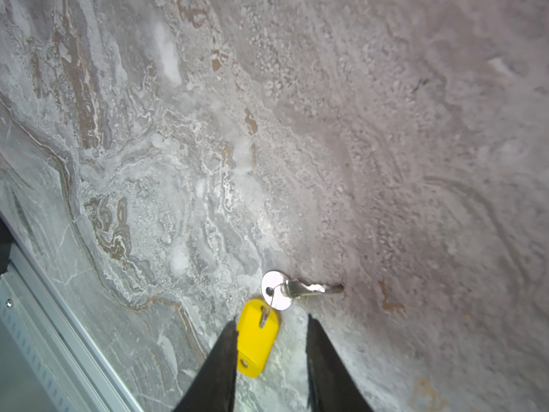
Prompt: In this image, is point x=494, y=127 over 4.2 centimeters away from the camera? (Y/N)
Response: Y

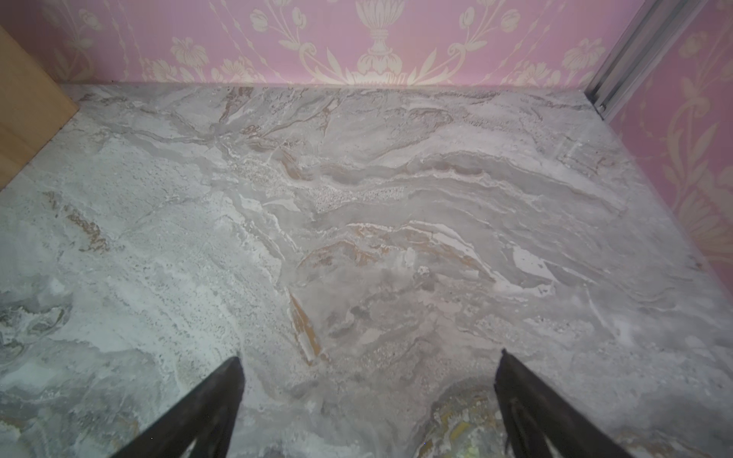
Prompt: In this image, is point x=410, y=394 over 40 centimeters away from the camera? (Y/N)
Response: N

